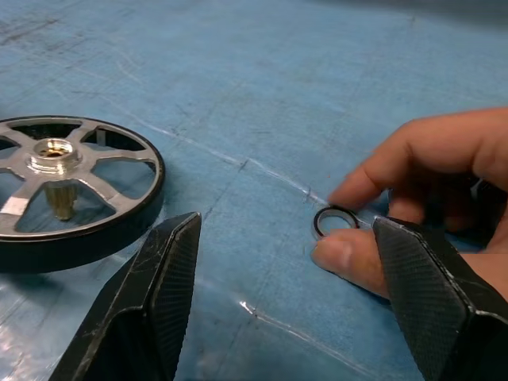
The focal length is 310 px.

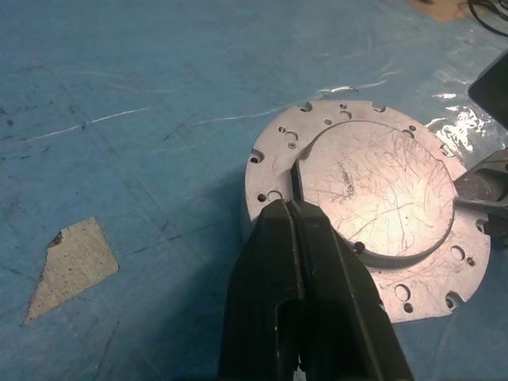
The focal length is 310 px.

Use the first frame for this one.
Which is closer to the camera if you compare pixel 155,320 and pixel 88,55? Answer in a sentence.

Looking at pixel 155,320 and pixel 88,55, what sits nearer the lens is pixel 155,320.

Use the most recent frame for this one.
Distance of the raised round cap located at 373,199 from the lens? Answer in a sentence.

The raised round cap located at 373,199 is at a depth of 0.115 m.

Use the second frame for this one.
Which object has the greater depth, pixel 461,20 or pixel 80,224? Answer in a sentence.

In terms of distance to the camera, between pixel 461,20 and pixel 80,224 the larger belongs to pixel 461,20.

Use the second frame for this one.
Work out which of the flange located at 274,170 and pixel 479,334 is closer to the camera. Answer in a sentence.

In the comparison between the flange located at 274,170 and pixel 479,334, the closer to the camera is the flange located at 274,170.

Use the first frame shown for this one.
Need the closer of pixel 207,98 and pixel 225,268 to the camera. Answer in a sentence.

Pixel 207,98 and pixel 225,268 differ in depth, and the closer of them is pixel 225,268.

